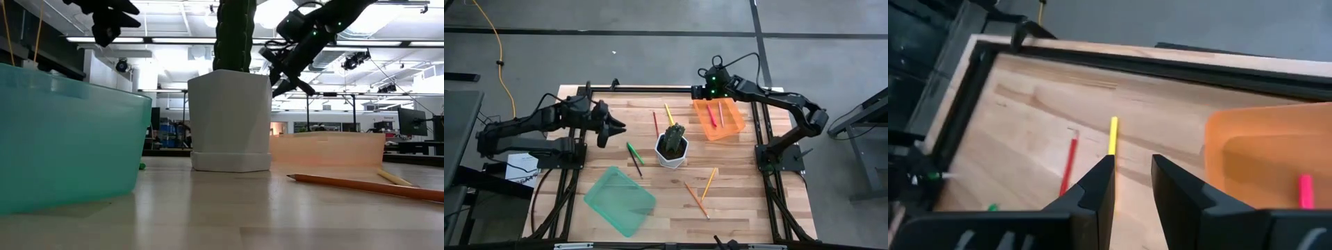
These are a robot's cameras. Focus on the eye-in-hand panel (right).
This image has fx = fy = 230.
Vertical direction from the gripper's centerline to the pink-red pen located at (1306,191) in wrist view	down
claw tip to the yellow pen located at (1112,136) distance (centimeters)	21.4
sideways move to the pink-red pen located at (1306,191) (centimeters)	16.5 to the right
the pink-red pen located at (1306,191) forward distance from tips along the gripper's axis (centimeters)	7.4
